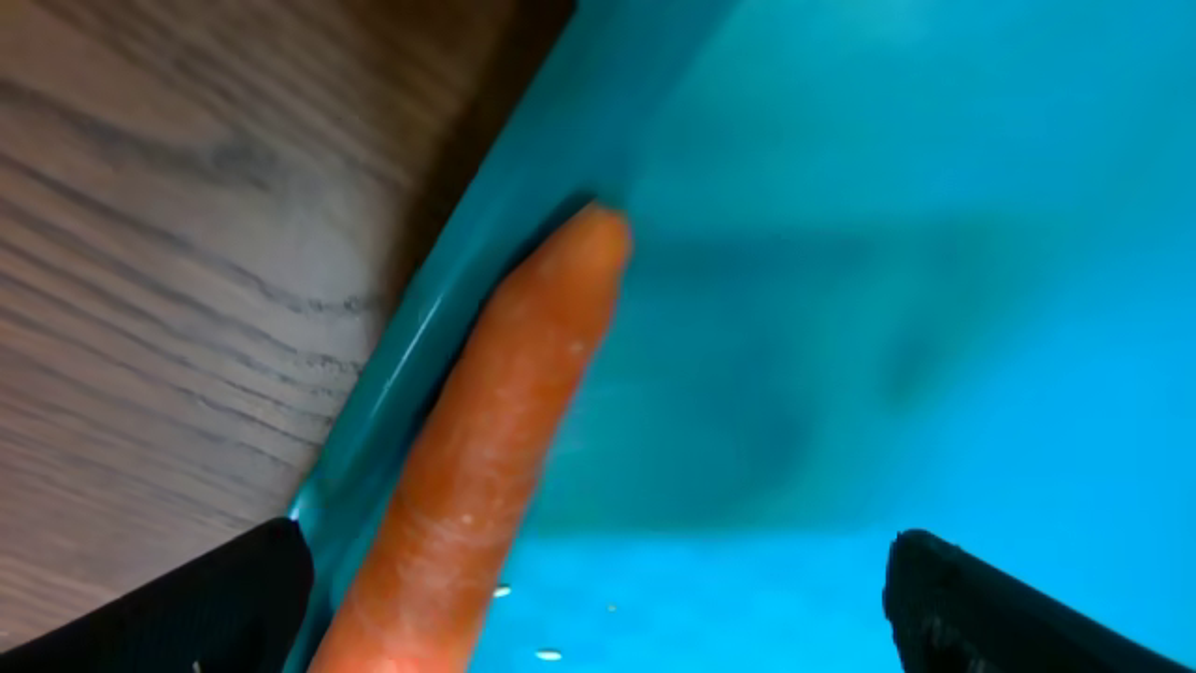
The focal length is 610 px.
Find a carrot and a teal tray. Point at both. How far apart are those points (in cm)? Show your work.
Carrot: at (408, 619), depth ≈ 10.0 cm
Teal tray: at (894, 169), depth ≈ 8.8 cm
Difference across the image ≈ 10.3 cm
Depth difference = 10.0 - 8.8 = 1.2 cm
Total distance = sqrt(difference across the image^2 + depth difference^2) = sqrt(10.3^2 + 1.2^2) = 10.4 cm
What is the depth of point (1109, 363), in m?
0.109
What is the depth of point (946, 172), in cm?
8.9
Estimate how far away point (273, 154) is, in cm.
8.8
